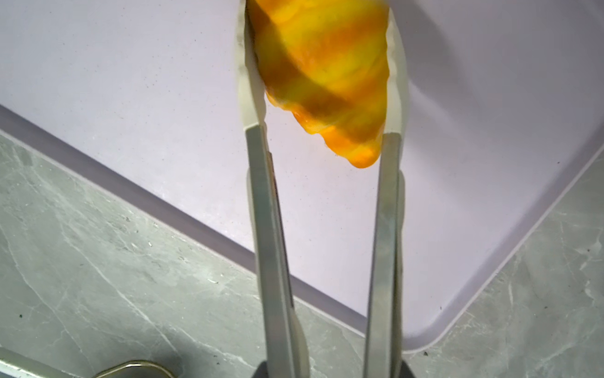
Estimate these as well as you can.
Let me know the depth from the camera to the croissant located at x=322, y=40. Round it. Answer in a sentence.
From where the picture was taken, the croissant located at x=322, y=40 is about 13 cm away.
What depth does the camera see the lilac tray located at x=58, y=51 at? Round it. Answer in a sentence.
From the lens, the lilac tray located at x=58, y=51 is about 19 cm away.
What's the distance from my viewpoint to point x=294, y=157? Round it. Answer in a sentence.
Point x=294, y=157 is at a depth of 21 cm.
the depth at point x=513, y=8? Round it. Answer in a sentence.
From the lens, point x=513, y=8 is about 19 cm away.
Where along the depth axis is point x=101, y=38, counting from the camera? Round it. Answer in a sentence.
From the lens, point x=101, y=38 is about 19 cm away.
